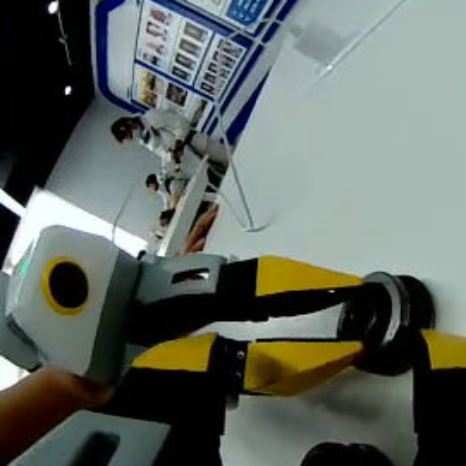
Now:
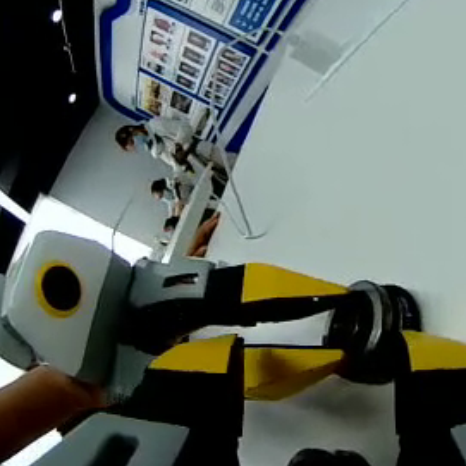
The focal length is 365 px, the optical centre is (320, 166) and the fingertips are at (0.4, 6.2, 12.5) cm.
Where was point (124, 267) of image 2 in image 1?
[131, 262]
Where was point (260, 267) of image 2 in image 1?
[274, 260]
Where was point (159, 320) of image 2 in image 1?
[165, 317]
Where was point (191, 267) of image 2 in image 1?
[201, 262]
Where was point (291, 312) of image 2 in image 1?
[305, 305]
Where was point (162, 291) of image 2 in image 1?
[171, 287]
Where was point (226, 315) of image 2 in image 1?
[236, 310]
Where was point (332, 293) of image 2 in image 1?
[348, 285]
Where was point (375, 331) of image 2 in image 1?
[393, 322]
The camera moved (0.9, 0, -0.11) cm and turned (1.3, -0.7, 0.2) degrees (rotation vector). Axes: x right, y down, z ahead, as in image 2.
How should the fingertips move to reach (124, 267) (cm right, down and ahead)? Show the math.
Same point in image 1: (131, 262)
Lens distortion: too large to triangulate
Depth ≈ 17.1 cm
Right of the camera ≈ -10.5 cm
Down from the camera ≈ 5.4 cm
From the fingertips = (right, down, depth) - fingertips = (-10.5, 5.4, 17.1) - (0.4, 6.2, 12.5) = (-10.9, -0.8, 4.6) cm
If I closed now, would that point be between the fingertips? no
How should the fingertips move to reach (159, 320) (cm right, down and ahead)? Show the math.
Same point in image 1: (165, 317)
Lens distortion: too large to triangulate
Depth ≈ 16.6 cm
Right of the camera ≈ -8.5 cm
Down from the camera ≈ 8.1 cm
From the fingertips = (right, down, depth) - fingertips = (-8.5, 8.1, 16.6) - (0.4, 6.2, 12.5) = (-8.9, 1.9, 4.1) cm
If I closed now, would that point be between the fingertips? no
